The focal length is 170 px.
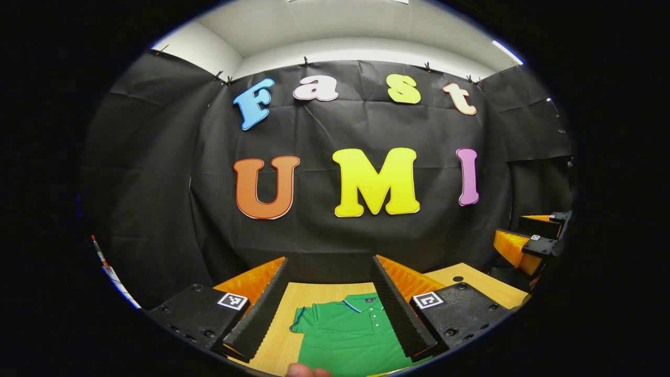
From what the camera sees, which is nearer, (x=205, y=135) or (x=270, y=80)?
(x=205, y=135)

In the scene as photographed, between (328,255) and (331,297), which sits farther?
(328,255)

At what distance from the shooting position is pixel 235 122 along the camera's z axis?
27.53 inches

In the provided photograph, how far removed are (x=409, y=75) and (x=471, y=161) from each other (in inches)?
25.76

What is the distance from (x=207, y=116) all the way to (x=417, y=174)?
3.680ft

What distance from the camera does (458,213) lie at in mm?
577

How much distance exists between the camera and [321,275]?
60.9cm

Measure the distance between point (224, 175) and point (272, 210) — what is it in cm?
30.8

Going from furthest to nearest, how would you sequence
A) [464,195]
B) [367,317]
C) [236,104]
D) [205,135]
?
[236,104] > [205,135] > [464,195] > [367,317]

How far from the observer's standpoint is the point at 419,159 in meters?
0.628

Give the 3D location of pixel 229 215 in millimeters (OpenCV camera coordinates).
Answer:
(-464, 121, 629)

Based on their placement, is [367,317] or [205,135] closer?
[367,317]

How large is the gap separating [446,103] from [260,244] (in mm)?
1184

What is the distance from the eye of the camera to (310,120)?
675 millimetres

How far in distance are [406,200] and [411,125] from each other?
391mm

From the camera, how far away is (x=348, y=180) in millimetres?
638

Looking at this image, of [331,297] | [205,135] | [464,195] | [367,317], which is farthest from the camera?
[205,135]

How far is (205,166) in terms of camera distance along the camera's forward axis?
61.2 cm

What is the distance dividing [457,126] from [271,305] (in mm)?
902

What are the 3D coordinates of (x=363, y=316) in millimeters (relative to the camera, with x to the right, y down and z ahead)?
(88, 425, 364)

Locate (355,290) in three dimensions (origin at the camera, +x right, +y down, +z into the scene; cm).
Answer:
(7.9, 42.6, 52.9)

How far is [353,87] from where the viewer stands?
691 millimetres

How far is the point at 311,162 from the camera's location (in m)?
0.658
